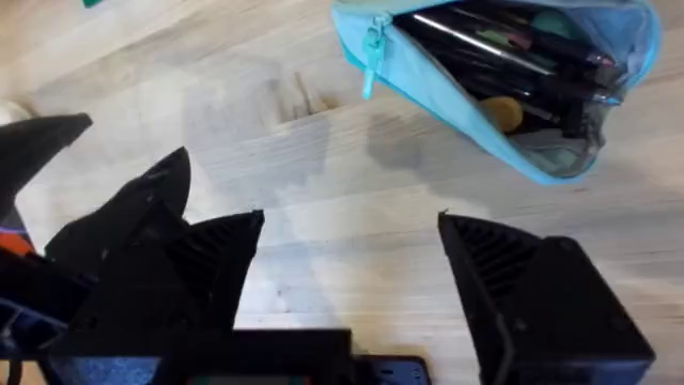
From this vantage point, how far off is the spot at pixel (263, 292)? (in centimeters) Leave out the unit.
49.9

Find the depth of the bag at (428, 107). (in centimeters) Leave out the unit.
33.2

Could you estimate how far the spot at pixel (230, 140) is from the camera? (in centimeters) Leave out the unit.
45.3

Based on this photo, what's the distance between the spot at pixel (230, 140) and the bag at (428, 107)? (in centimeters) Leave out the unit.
23.7

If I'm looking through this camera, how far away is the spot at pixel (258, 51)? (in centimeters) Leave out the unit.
41.0

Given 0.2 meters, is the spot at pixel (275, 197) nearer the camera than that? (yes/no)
No.

